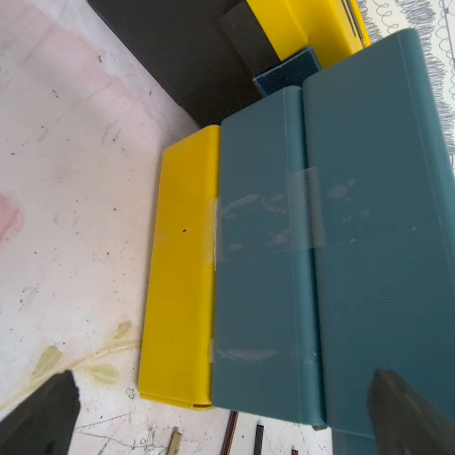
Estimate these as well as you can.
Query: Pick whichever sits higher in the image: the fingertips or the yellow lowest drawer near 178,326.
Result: the yellow lowest drawer near 178,326
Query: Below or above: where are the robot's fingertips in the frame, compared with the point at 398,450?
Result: above
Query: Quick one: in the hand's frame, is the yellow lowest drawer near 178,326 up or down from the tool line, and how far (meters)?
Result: down by 0.086 meters
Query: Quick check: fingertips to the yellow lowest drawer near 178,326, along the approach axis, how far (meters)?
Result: 0.109 meters
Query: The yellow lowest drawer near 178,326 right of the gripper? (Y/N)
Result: N
